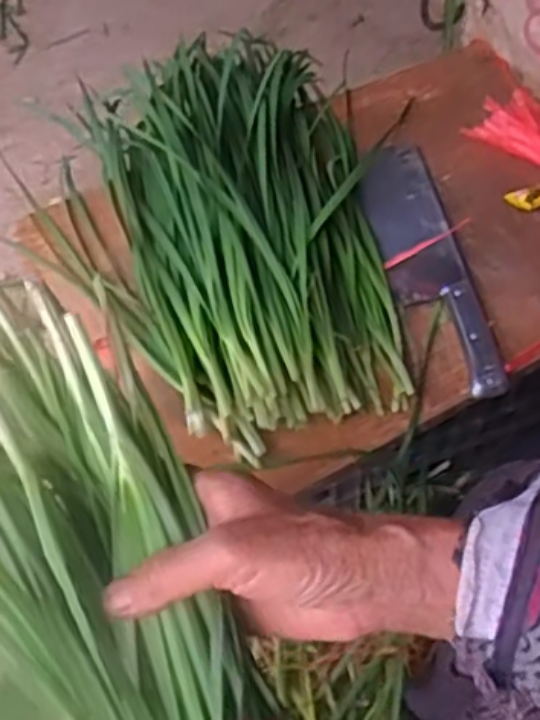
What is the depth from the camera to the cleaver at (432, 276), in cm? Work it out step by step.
Opposite edges: (379, 149), (479, 399)
True span across the view ≈ 23.1 cm
Apparent span = √((479 − 379)² + (399 − 149)²) = 269 px
Focal length ≈ 860 px
Depth = focal length × true span / apparent span = 860 × 23.1 / 269 = 73.9 cm
